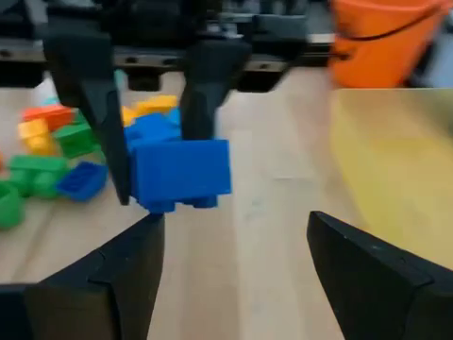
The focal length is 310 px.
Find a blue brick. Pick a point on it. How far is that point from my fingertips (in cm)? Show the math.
Where the fingertips would meet: at (237, 223), depth ≈ 10.9 cm
Blue brick: at (81, 183), depth ≈ 31.4 cm
Forward = object depth − fingertip depth = 31.4 − 10.9 = 20.5 cm
Right of the fingertips ≈ -14.1 cm
Down from the fingertips ≈ -0.6 cm
Total distance = √(forward² + right² + down²) = √(20.5² + (-14.1)² + (-0.6)²) = 24.9 cm
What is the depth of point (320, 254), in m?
0.094
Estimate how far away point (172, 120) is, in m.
0.390
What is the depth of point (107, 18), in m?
0.154
